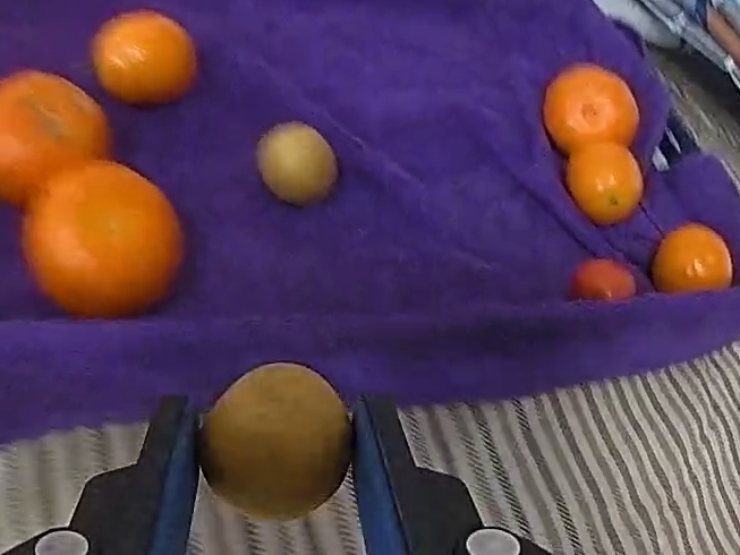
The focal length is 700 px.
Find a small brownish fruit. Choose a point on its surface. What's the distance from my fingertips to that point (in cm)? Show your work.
Where the fingertips would meet: at (272, 417), depth: about 13.1 cm
Small brownish fruit: at (296, 163), depth: about 21.5 cm
Forward = object depth - fingertip depth = 21.5 - 13.1 = 8.4 cm
Right of the fingertips: about 0.7 cm
Down from the fingertips: about -5.7 cm
Distance = sqrt(forward^2 + right^2 + down^2) = sqrt(8.4^2 + 0.7^2 + (-5.7)^2) = 10.2 cm
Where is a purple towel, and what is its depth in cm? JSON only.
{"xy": [398, 19], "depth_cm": 31.3}
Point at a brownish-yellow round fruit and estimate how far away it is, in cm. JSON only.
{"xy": [275, 441], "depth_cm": 11.1}
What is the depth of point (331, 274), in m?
0.213
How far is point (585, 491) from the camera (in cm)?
19.2
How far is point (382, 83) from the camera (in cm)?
27.7
